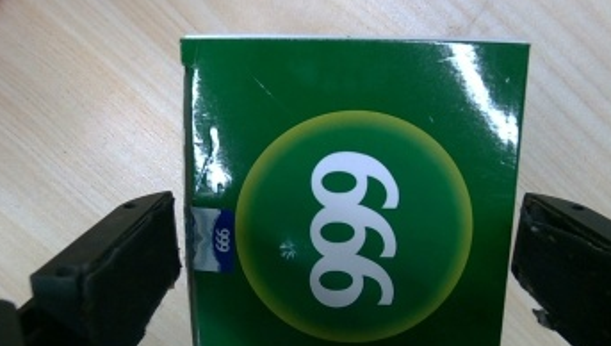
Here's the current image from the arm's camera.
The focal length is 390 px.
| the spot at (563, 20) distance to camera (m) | 0.152 |
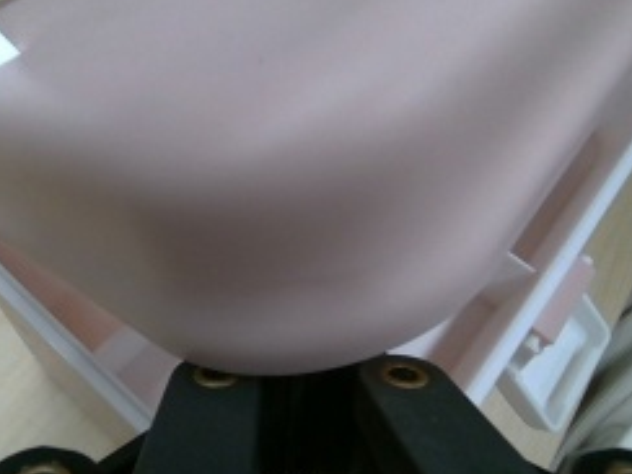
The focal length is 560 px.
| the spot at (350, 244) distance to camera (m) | 0.073 |
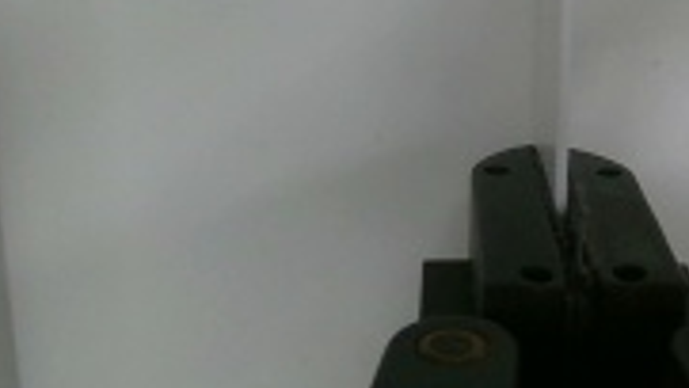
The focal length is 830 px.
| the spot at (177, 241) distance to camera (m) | 0.183 |
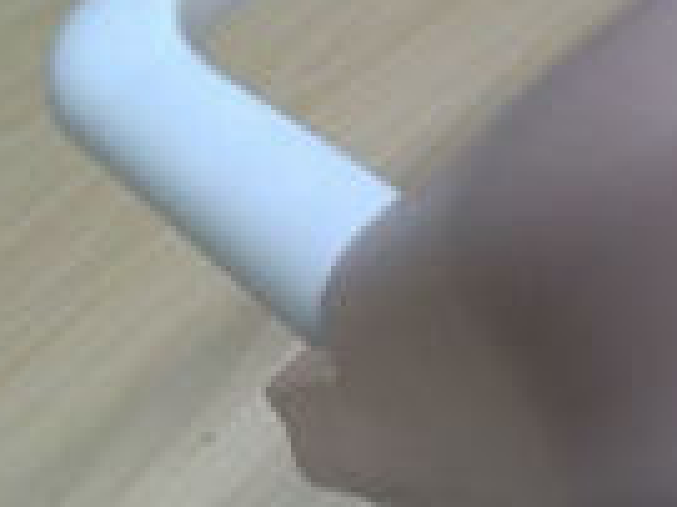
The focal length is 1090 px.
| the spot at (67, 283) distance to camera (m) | 0.398 |
